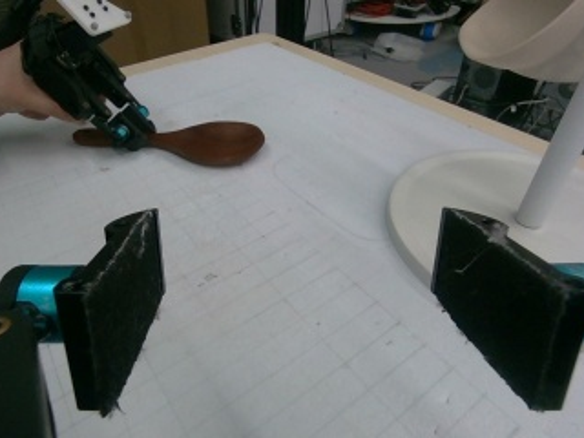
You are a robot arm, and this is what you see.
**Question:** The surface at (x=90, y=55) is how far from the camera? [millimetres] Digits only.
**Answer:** 373

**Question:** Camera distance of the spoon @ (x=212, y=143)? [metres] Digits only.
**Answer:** 0.411

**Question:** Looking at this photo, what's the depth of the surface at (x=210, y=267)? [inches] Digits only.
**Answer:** 11.4

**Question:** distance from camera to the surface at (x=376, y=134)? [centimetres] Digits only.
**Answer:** 44.1

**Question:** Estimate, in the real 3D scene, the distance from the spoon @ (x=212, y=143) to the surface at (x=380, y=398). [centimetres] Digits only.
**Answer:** 29.2

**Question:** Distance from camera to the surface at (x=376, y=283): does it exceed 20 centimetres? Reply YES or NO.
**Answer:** YES.

